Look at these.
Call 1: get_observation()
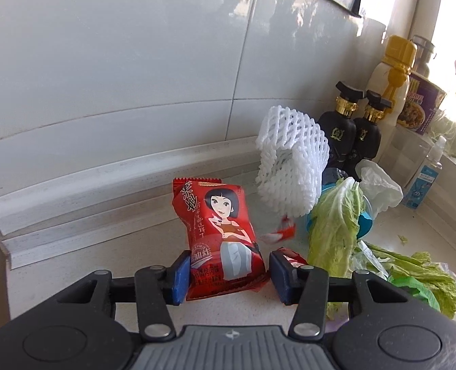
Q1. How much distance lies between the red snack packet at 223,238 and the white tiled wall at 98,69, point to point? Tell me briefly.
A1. They're about 151 millimetres apart.

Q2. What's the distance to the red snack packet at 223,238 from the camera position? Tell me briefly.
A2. Somewhere near 122 millimetres.

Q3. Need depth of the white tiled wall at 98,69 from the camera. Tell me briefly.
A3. Close to 154 millimetres.

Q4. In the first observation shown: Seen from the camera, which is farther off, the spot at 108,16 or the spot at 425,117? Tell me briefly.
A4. Probably the spot at 425,117.

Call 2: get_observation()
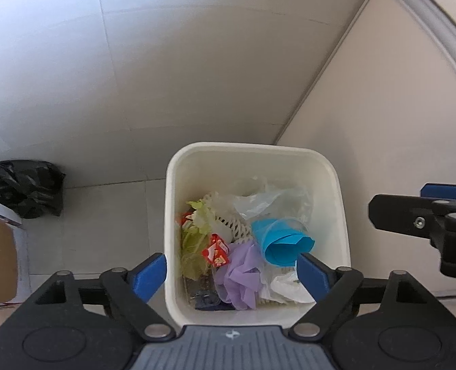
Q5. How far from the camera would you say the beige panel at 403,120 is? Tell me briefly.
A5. 231 millimetres.

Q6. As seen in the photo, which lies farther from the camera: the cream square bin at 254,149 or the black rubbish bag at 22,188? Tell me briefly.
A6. The black rubbish bag.

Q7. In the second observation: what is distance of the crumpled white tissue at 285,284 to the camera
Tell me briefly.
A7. Depth: 302 millimetres.

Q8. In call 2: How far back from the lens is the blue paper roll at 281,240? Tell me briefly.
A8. Around 291 millimetres.

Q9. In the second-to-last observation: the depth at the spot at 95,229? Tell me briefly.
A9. Close to 205 millimetres.

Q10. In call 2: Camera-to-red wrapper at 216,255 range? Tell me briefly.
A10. 316 millimetres, roughly.

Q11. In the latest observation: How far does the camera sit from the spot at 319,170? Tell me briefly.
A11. Looks like 308 millimetres.

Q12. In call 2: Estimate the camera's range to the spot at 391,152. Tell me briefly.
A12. Estimated at 257 millimetres.

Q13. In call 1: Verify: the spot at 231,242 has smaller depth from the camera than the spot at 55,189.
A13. yep

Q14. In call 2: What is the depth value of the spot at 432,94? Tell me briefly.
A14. I'd estimate 182 millimetres.

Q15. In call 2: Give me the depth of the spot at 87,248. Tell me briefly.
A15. 591 millimetres or so.

